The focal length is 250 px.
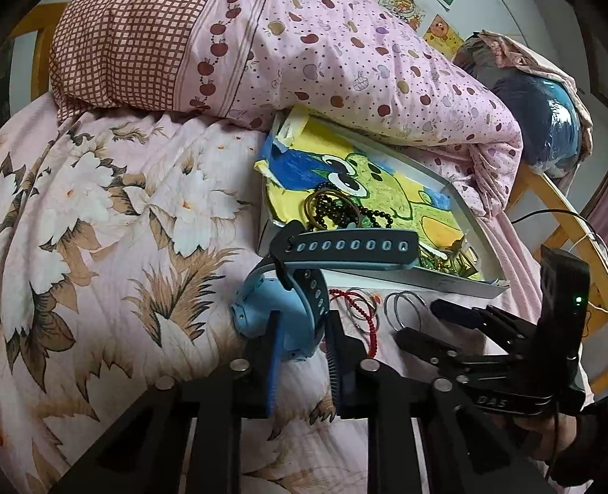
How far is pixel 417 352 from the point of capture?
0.153 m

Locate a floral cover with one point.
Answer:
(81, 226)

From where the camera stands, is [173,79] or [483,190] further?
[483,190]

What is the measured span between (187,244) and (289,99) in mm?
225

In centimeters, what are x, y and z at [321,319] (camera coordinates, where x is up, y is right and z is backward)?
(-3.5, 0.8, -11.4)

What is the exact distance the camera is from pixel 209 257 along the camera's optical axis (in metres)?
0.157

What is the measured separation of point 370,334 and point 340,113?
0.879ft

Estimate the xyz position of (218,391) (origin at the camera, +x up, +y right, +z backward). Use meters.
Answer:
(-0.044, -0.027, -0.063)

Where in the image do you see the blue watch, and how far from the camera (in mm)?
(291, 305), 135 mm

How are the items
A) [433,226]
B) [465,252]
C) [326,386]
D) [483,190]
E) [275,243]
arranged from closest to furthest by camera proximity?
[275,243] → [326,386] → [465,252] → [433,226] → [483,190]

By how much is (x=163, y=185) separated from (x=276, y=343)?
0.154 meters

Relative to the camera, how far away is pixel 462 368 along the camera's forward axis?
0.122 meters

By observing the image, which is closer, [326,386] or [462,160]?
[326,386]

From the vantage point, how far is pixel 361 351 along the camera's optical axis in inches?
3.40

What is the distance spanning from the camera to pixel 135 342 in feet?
0.323

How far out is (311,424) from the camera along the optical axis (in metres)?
0.108

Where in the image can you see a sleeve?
(589, 446)

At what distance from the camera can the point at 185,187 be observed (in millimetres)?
186

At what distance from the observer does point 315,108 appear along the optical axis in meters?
0.287

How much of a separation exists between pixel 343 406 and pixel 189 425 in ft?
0.169
